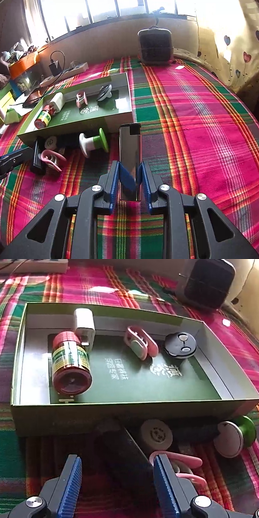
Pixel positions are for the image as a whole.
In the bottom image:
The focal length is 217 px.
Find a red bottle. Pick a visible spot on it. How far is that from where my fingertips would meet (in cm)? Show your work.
Where the fingertips would meet: pixel (115, 460), depth ≈ 13.1 cm
Red bottle: pixel (69, 362), depth ≈ 16.1 cm
Forward = object depth - fingertip depth = 16.1 - 13.1 = 3.0 cm
Right of the fingertips ≈ -3.5 cm
Down from the fingertips ≈ -6.7 cm
Total distance = √(forward² + right² + down²) = √(3.0² + (-3.5)² + (-6.7)²) = 8.1 cm
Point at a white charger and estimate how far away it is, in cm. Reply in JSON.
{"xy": [84, 324], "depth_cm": 19.8}
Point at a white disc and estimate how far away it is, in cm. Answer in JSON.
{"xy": [156, 437], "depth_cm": 15.6}
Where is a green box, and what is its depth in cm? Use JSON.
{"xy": [81, 413], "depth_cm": 14.1}
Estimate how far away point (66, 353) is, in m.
0.167
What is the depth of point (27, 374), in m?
0.183
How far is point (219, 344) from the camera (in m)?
0.258
